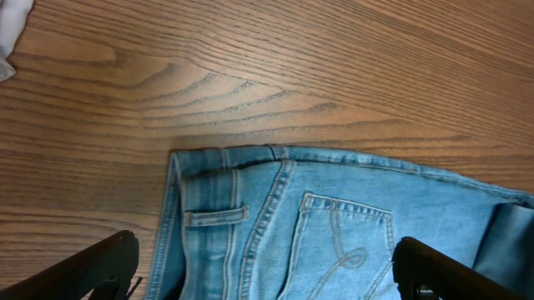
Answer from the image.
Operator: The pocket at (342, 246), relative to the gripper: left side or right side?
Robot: I'm going with right.
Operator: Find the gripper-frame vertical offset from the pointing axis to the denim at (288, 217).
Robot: The TCP, moving up or down in the gripper frame to center on the denim at (288, 217), needs to go 9.0 centimeters down.
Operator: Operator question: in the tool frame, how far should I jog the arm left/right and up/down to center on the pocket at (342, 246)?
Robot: The gripper should go 7.5 centimeters right and 13.3 centimeters down.
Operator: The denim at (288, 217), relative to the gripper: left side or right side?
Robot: I'm going with right.
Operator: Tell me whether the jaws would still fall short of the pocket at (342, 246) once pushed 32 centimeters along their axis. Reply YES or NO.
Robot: NO
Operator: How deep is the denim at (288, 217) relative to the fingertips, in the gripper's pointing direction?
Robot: Looks like 12.2 centimeters.
